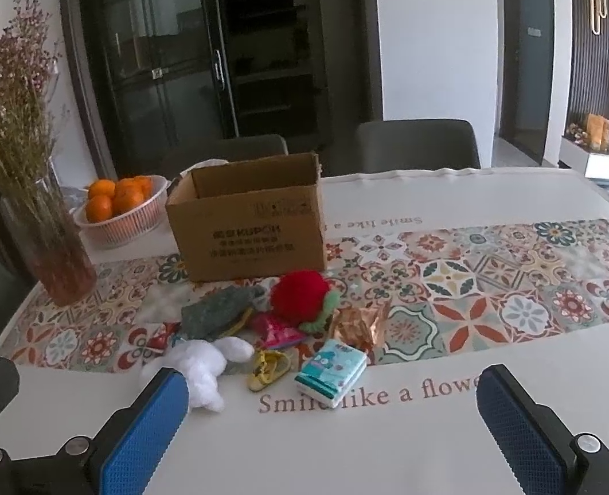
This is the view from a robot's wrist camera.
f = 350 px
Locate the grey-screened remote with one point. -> not in this picture
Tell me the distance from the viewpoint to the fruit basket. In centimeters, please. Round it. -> approx. 72 centimetres
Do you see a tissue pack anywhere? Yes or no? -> yes
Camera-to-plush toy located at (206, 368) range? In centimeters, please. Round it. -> approx. 37 centimetres
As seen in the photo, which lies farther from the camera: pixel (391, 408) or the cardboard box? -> the cardboard box
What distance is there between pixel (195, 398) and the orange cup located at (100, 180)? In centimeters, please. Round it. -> not in the image
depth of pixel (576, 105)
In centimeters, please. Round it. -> approx. 209 centimetres
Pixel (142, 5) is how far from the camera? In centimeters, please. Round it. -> approx. 136 centimetres
